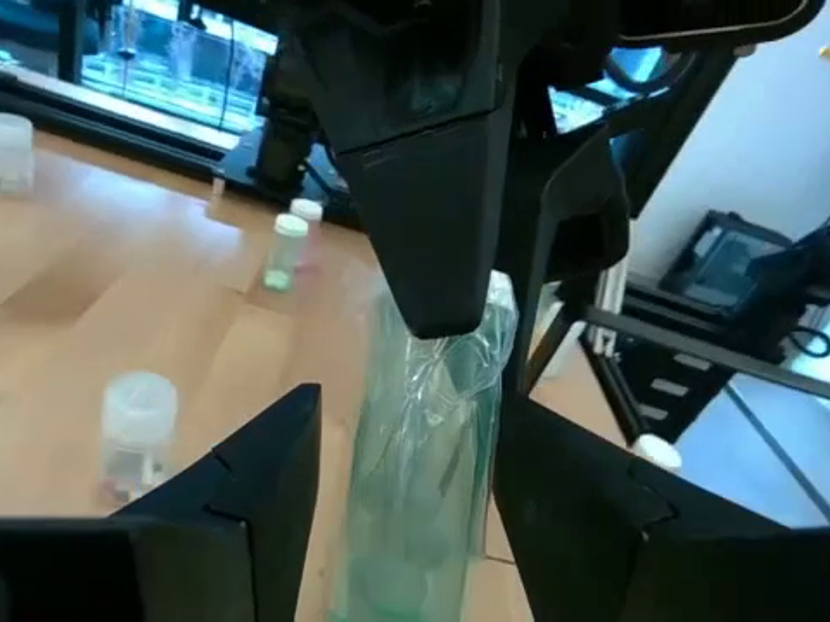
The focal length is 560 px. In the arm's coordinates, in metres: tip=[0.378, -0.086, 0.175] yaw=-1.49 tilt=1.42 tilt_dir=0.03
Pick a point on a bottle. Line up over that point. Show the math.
Bottle: pixel (427, 439)
Where the gripper would land: (406, 414)
Offset right in the picture: about 0.000 m
Offset up in the picture: about -0.017 m
Picture right, in the arm's axes = (cos(yaw), sin(yaw)) = (cos(-1.49), sin(-1.49)) = (0.081, -0.997)
Picture up, in the arm's axes = (-sin(yaw), cos(yaw)) = (0.997, 0.081)
Move = offset right * picture right + offset up * picture up = 0.000 * (0.081, -0.997) + (-0.017) * (0.997, 0.081) = (-0.017, -0.001) m
New position = tip + move = (0.378, -0.086) + (-0.017, -0.001) = (0.361, -0.087) m
Distance to move = sqrt((-0.017)^2 + (-0.001)^2) = 0.017 m
Already lined up (within 0.02 m)? 0.017 < 0.02, so yes
